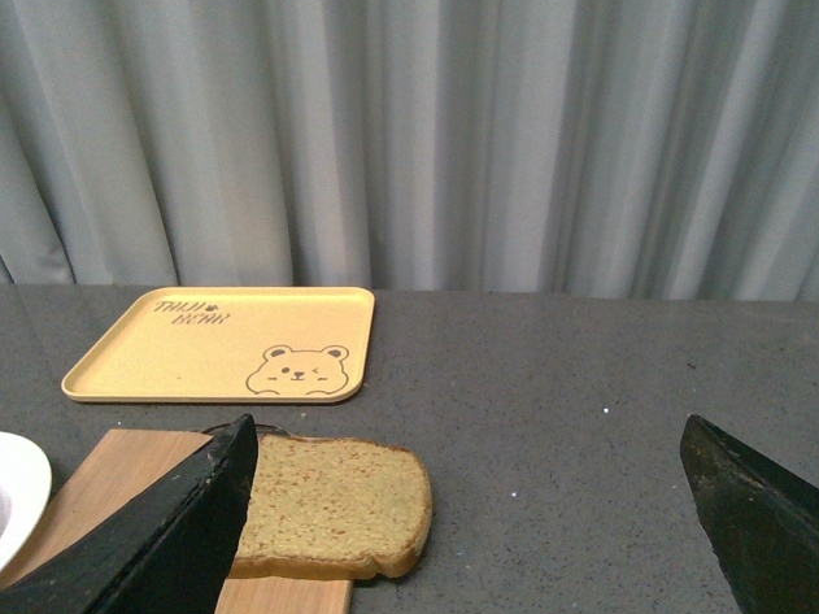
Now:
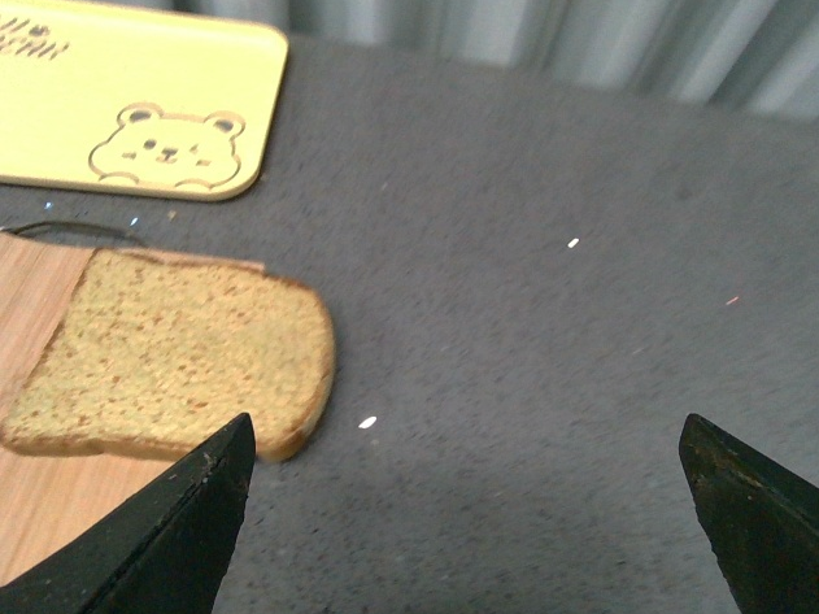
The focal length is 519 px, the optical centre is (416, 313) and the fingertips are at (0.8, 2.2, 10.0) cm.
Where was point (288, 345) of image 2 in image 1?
[398, 490]
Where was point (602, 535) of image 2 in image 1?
out of view
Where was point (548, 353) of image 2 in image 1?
[598, 493]
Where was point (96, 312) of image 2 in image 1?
[265, 475]
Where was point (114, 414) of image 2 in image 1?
[283, 541]
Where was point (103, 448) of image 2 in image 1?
[275, 566]
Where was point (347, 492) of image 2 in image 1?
[450, 606]
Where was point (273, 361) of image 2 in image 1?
[388, 501]
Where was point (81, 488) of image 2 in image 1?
[257, 599]
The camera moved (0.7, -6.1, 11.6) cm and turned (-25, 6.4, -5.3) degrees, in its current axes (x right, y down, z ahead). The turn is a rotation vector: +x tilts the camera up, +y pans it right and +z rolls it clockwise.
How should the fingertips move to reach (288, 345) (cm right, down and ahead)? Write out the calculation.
Same point in image 1: (398, 490)
Lens distortion: small
Without the rotation = (398, 490) rotated by (25, -6.4, 5.3) degrees = (336, 253)
Disparity in y = 253 - 345 = -92 px
Pixels from centre = 253 - 313 = -60 px
Depth = (focal length · move down - pixels from centre · move ahead) / disparity = (519 · (-6.1) - (-60) · 11.6) / (-92) = (-3165.9 - (-696)) / (-92) = -2469.9 / (-92) = 26.8 cm
Right of the camera = (x - centre x) · depth / focal length = (288 - 416) · 26.8 / 519 = -6.6 cm
Down from the camera = (y - centre y) · depth / focal length = (345 - 313) · 26.8 / 519 = 1.7 cm
From the fingertips = (right, down, depth) - fingertips = (-6.6, 1.7, 26.8) - (0.8, 2.2, 10.0) = (-7.4, -0.5, 16.8) cm
Would closing now pinch that exact spot? no
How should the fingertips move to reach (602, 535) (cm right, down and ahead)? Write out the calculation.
Same point in image 1: out of view, so can't triangulate
Depth ≈ 26.9 cm
Right of the camera ≈ 9.8 cm
Down from the camera ≈ 11.7 cm
From the fingertips = (right, down, depth) - fingertips = (9.8, 11.7, 26.9) - (0.8, 2.2, 10.0) = (9.0, 9.5, 16.9) cm
Would closing now pinch that exact spot? no
